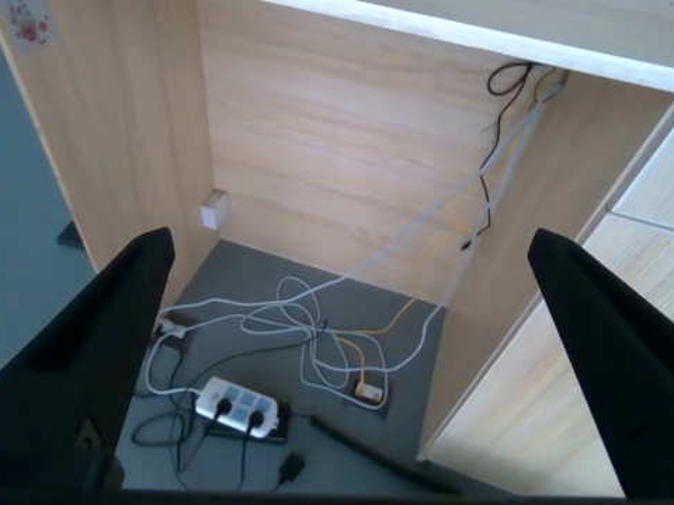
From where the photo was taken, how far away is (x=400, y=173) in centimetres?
107.2

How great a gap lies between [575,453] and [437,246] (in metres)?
0.544

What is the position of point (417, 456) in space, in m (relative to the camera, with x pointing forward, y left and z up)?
(1.065, -0.185, -0.469)

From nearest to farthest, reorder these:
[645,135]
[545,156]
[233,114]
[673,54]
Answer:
[673,54], [645,135], [545,156], [233,114]

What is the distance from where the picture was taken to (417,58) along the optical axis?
2.906 ft

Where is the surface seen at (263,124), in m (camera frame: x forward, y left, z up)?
(1.081, 0.170, 0.296)

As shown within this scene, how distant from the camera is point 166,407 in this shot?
107.5 centimetres

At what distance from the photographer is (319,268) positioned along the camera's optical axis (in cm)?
137.7

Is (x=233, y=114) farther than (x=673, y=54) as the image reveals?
Yes

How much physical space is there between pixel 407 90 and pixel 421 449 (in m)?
0.763

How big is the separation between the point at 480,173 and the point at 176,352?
848 millimetres

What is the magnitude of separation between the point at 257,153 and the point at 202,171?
0.148 meters

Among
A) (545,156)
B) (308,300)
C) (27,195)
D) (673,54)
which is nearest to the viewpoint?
(673,54)

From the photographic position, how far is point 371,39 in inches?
34.90

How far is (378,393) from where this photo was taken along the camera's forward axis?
45.38 inches

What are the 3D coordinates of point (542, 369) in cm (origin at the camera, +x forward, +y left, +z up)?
(69.5, -30.4, -17.4)

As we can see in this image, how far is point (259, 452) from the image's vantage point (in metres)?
1.036

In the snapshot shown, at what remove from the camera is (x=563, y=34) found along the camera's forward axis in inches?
16.16

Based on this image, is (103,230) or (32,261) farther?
(32,261)

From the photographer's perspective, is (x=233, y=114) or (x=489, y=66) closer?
(x=489, y=66)

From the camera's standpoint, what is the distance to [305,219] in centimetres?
125.6

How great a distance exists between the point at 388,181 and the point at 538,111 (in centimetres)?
34.7

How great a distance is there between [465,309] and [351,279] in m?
0.407
